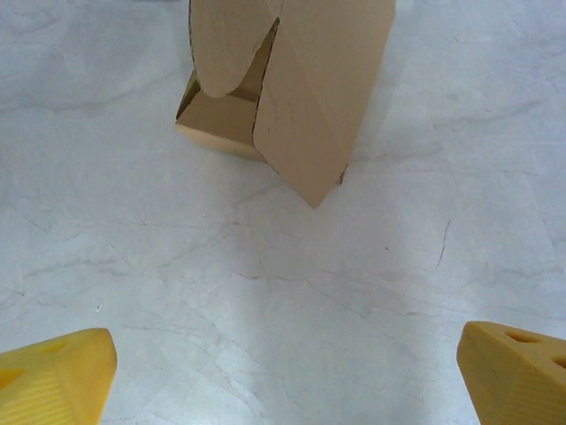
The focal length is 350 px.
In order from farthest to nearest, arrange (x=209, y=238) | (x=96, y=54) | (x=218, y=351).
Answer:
(x=96, y=54) > (x=209, y=238) > (x=218, y=351)

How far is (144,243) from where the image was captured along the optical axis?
34.5 centimetres

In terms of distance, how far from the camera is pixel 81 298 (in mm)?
344

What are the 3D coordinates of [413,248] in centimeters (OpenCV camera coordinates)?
(11.7, 3.0, 30.3)

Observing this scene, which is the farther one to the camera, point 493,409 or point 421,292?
point 421,292

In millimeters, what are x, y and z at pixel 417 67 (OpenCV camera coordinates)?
(136, -142, 337)

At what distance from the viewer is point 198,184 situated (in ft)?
1.145

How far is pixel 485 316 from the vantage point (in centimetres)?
28.2

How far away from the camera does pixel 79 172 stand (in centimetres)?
37.5

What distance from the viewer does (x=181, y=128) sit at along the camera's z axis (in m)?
0.312

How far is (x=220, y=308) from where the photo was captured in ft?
1.049

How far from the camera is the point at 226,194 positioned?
342 mm

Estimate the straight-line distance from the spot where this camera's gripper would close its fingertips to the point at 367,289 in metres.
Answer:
0.225

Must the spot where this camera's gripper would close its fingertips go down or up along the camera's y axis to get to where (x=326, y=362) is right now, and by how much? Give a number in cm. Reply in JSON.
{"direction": "down", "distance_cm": 9.2}

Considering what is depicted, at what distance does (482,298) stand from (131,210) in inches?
13.22

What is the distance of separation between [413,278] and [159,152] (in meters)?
0.277

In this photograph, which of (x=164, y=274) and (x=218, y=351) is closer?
(x=218, y=351)

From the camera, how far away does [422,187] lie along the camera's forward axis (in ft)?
1.024

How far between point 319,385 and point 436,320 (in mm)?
112

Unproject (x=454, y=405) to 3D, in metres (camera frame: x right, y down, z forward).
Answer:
(0.139, 0.152, 0.273)

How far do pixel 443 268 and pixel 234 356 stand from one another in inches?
7.77

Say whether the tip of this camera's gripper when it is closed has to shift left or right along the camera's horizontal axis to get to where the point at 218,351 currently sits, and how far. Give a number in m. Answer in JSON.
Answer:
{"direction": "left", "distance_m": 0.056}

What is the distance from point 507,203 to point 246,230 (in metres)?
0.232

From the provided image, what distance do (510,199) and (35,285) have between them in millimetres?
463

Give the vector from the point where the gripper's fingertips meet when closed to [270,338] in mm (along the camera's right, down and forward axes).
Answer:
(-9, 75, 214)

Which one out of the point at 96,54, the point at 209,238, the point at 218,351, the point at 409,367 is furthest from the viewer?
the point at 96,54
